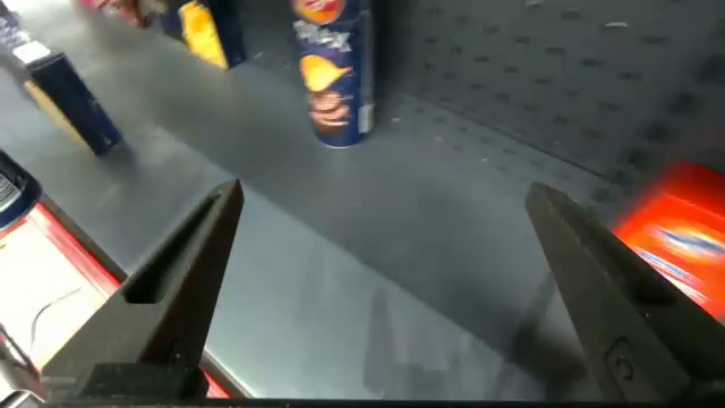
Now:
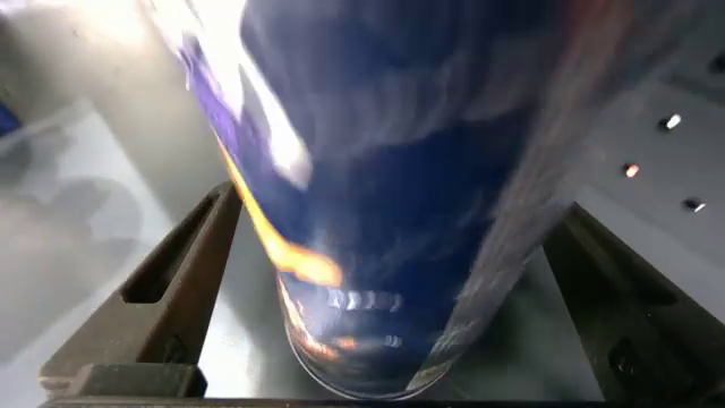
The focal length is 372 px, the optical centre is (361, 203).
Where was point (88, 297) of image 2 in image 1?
[189, 196]
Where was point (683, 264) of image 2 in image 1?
[423, 145]
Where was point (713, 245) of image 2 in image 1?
[429, 136]
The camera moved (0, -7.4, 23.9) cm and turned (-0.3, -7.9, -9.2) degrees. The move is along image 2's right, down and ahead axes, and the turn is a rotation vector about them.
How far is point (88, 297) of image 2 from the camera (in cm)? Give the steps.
Match in image 1: (189, 196)
Lens distortion: small
Without the rotation = (189, 196) rotated by (0.3, 7.9, 9.2) degrees = (251, 172)
Parallax in x = 251 - 88 = 163 px
Pixels from centre = 251 - 361 = -110 px
Depth = (focal length · move right - pixels from centre · move ahead) / parallax = (372 · 0 - (-110) · 23.9) / 163 = (0 - (-2629)) / 163 = 2629 / 163 = 16.1 cm
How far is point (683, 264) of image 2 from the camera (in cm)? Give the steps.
Match in image 1: (423, 145)
Lens distortion: small
Without the rotation = (423, 145) rotated by (0.3, 7.9, 9.2) degrees = (486, 156)
Parallax in x = 486 - 683 = -197 px
Pixels from centre = 486 - 361 = 125 px
Depth = (focal length · move right - pixels from centre · move ahead) / parallax = (372 · 0 - 125 · 23.9) / (-197) = (0 - 2987.5) / (-197) = -2987.5 / (-197) = 15.2 cm
